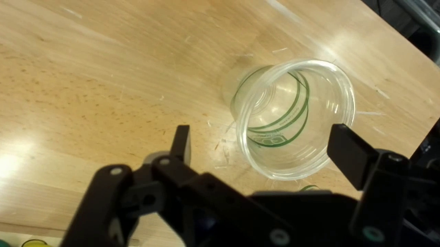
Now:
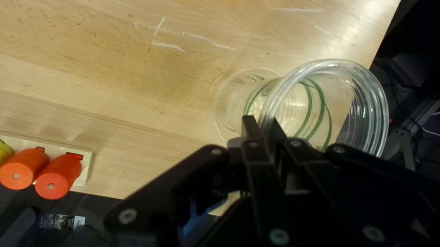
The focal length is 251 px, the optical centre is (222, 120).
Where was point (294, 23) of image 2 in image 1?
[356, 123]
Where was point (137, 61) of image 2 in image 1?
[202, 157]
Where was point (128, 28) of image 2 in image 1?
[200, 126]
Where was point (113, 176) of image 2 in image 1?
out of view
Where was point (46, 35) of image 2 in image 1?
[111, 132]
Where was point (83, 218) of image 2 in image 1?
hidden
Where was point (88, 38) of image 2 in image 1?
[156, 136]
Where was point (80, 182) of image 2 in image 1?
out of view
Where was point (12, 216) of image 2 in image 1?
out of view
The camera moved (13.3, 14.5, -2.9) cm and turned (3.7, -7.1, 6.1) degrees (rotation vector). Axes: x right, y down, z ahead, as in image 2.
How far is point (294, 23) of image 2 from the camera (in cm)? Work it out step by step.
Same point in image 1: (356, 123)
Lens distortion: small
Corrected for the turn = (356, 123) rotated by (-3.7, 7.1, -6.1) degrees = (400, 123)
Disparity in x = 400 - 294 = 106 px
Pixels from centre = 400 - 222 = 178 px
Depth = (focal length · move right - pixels from centre · move ahead) / disparity = (251 · 13.3 - 178 · (-2.9)) / 106 = (3338.3 - (-516.2)) / 106 = 3854.5 / 106 = 36.4 cm
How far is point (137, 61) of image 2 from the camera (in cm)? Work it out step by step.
Same point in image 1: (202, 157)
Lens distortion: small
Corrected for the turn = (202, 157) rotated by (-3.7, 7.1, -6.1) degrees = (238, 174)
Disparity in y = 174 - 61 = 113 px
Pixels from centre = 174 - 120 = 54 px
Depth = (focal length · move down - pixels from centre · move ahead) / disparity = (251 · 14.5 - 54 · (-2.9)) / 113 = (3639.5 - (-156.6)) / 113 = 3796.1 / 113 = 33.6 cm
